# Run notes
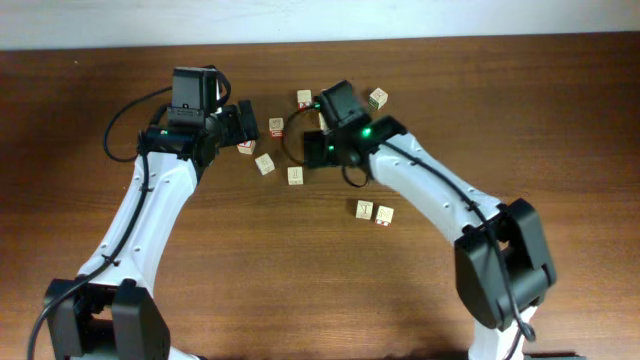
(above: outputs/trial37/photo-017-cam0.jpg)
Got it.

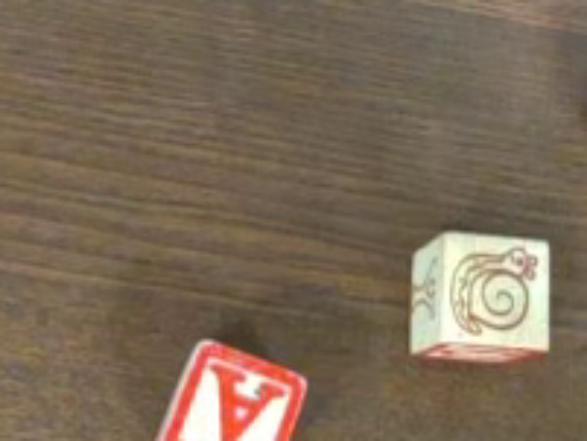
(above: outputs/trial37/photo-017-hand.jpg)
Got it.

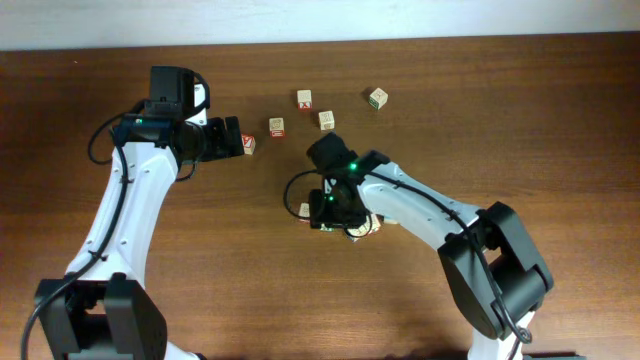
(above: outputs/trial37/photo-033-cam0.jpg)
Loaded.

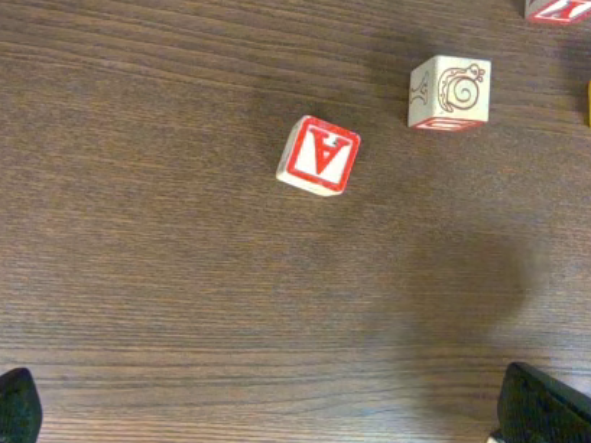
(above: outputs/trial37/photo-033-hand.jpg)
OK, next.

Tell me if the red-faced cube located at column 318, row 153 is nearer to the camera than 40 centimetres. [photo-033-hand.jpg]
Yes.
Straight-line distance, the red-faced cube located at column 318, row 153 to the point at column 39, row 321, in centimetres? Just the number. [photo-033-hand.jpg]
16.3
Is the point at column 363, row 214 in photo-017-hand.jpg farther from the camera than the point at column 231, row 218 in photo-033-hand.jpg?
Yes.
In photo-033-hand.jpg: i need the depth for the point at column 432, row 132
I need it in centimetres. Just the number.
27.0
